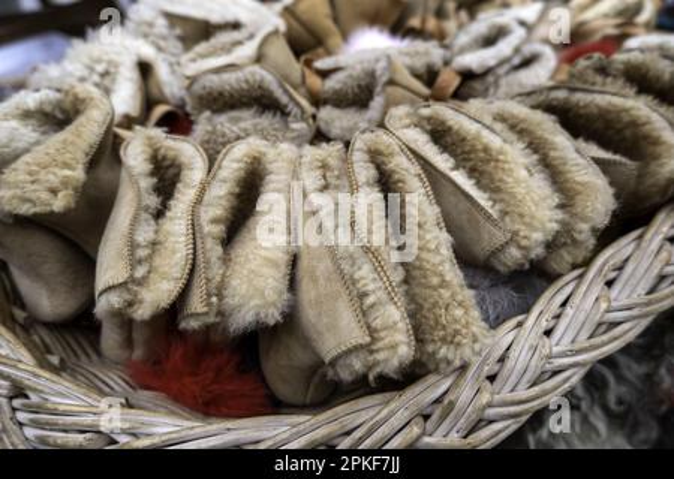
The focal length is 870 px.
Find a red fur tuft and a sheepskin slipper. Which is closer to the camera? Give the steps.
Red fur tuft: at (205, 379), depth ≈ 57.9 cm
Sheepskin slipper: at (337, 300), depth ≈ 52.0 cm
Comparison: 52.0 < 57.9
Answer: sheepskin slipper
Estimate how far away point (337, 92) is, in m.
0.710
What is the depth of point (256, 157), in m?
0.588
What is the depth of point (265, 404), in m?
0.599
